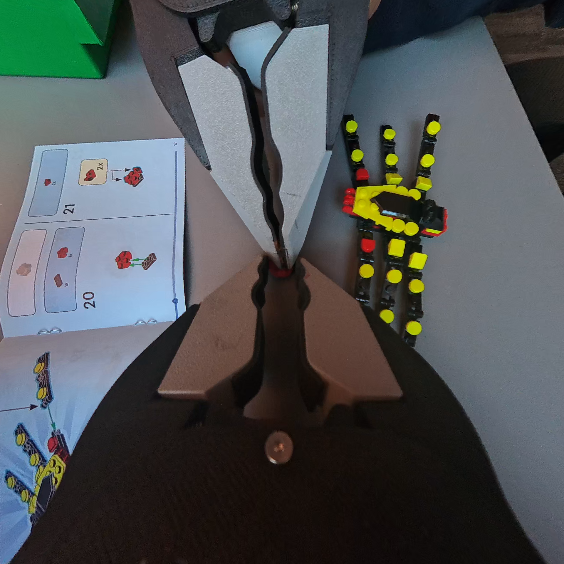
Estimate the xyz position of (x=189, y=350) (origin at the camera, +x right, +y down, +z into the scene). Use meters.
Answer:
(-0.029, 0.022, 0.075)

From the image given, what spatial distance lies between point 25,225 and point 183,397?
6.86 inches

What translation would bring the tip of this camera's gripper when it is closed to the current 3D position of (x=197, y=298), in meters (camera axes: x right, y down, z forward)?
(-0.052, 0.025, -0.005)

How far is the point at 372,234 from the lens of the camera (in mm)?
149

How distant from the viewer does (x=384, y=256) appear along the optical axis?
0.147m

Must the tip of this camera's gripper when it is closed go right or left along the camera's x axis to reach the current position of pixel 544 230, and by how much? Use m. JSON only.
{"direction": "right", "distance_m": 0.185}

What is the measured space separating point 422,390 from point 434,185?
164 mm

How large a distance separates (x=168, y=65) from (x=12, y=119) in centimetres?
16.8

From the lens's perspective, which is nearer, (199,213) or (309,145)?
(309,145)

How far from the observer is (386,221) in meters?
0.143

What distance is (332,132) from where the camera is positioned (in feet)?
0.329

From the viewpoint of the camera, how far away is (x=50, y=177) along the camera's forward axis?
0.529 ft

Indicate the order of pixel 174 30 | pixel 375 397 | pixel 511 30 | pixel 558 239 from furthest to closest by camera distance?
pixel 511 30, pixel 558 239, pixel 174 30, pixel 375 397

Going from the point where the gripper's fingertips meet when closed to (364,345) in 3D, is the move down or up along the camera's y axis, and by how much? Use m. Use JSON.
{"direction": "down", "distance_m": 0.036}

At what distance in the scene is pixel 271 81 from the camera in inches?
3.74

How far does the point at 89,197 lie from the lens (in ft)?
0.519

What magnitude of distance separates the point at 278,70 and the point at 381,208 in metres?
0.087

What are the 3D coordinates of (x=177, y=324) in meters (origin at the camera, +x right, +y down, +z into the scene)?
(-0.037, 0.015, 0.085)

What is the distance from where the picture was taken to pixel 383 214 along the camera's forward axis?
0.143 m

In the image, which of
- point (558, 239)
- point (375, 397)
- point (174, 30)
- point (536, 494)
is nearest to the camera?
point (375, 397)

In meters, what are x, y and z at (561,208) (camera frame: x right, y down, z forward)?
(0.202, -0.053, 0.171)

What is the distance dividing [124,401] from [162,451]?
21 millimetres

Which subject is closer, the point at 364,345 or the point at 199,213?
the point at 364,345

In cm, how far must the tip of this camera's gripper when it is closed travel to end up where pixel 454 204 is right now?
13.1

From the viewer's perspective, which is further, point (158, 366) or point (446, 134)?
point (446, 134)

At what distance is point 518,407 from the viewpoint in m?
0.138

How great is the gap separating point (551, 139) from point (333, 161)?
1.032 ft
